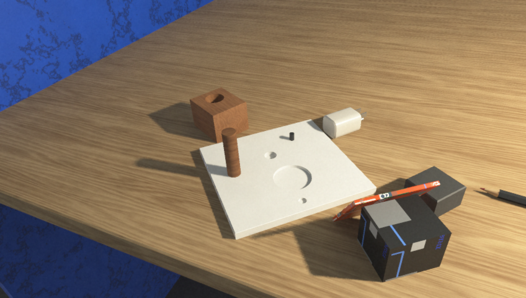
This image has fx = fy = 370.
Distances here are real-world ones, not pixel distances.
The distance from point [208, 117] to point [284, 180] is 14.7 centimetres.
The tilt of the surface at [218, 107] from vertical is 90 degrees.
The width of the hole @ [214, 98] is 2.8 centimetres.
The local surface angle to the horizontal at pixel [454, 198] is 90 degrees.
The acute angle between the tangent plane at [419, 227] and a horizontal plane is 0 degrees.
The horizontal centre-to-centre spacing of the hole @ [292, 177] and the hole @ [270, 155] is 5.2 centimetres.
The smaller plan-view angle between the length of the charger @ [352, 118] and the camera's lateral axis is 27 degrees.
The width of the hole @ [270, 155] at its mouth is 1.6 centimetres.
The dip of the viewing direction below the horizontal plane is 36 degrees.
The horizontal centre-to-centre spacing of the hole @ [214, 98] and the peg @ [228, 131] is 13.3 centimetres.
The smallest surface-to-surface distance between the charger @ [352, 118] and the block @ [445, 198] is 12.7 centimetres.
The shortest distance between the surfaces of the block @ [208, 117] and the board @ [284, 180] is 1.3 centimetres.
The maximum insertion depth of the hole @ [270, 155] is 0.6 centimetres.
